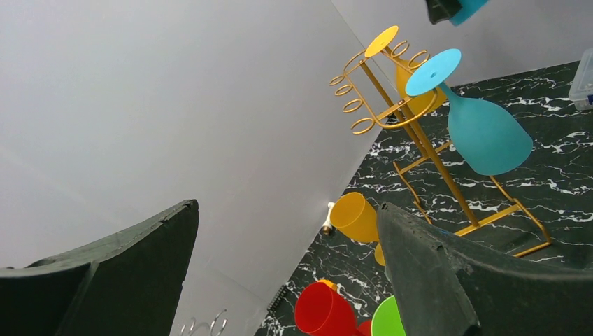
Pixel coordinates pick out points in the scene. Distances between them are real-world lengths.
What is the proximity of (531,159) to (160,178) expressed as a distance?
0.767 m

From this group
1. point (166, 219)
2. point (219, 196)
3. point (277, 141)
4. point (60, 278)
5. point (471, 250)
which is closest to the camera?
point (60, 278)

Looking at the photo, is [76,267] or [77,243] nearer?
[76,267]

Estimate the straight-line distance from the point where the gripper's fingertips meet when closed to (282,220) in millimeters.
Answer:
698

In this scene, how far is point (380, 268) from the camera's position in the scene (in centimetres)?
65.9

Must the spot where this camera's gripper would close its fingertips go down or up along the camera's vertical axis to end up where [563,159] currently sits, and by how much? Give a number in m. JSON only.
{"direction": "up", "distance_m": 0.038}

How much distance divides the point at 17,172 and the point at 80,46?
10.63 inches

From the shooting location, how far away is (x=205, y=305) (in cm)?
73.7

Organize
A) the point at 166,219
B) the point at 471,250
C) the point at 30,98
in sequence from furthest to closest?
the point at 30,98, the point at 166,219, the point at 471,250

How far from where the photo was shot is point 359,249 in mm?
735

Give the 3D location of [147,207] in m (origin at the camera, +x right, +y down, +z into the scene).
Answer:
(-0.319, 0.081, 0.668)

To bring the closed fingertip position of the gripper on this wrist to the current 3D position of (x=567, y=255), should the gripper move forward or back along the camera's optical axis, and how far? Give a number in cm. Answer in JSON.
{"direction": "forward", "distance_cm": 29.5}

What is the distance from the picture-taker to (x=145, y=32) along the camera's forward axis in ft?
2.147

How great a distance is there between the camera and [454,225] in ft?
1.971

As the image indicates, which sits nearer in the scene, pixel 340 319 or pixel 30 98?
pixel 340 319

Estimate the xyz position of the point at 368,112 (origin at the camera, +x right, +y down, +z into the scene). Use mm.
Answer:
(252, -191, 986)

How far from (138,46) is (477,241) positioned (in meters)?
0.787

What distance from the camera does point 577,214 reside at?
468 mm

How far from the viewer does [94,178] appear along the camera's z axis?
61.8 centimetres

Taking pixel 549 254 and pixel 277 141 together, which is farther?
pixel 277 141

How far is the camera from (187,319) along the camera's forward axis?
0.716 meters

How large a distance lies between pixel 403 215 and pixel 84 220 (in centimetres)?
68.3

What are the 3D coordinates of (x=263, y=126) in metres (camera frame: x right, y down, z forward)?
(-0.073, -0.118, 0.801)

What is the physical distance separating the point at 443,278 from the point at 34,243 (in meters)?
0.734

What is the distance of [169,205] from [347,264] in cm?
44.2

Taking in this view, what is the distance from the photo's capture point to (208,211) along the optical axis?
73.5 centimetres

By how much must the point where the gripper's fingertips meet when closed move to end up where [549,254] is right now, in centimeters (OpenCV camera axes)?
(40.1, 11.1, 31.1)
